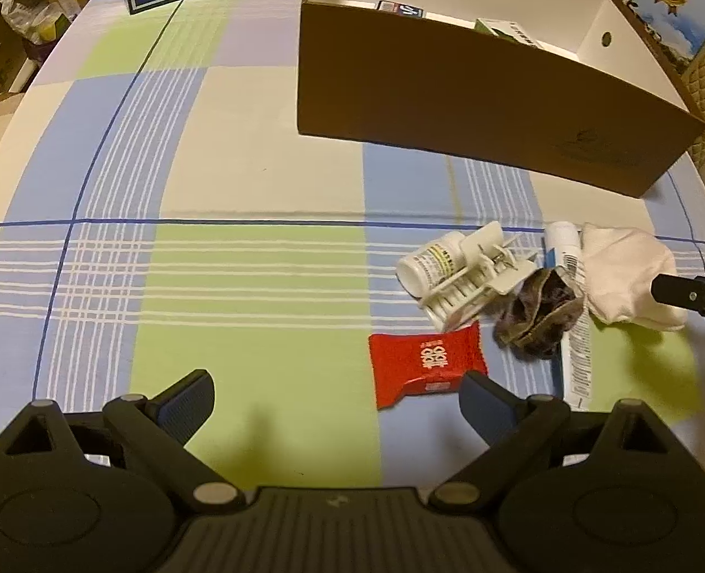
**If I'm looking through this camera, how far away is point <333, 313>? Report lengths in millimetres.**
257

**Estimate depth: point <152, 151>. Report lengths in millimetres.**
288

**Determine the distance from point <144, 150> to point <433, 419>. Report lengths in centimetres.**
28.9

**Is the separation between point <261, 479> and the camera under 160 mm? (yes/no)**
No

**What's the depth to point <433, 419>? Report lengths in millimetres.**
235

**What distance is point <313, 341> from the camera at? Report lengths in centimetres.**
24.8

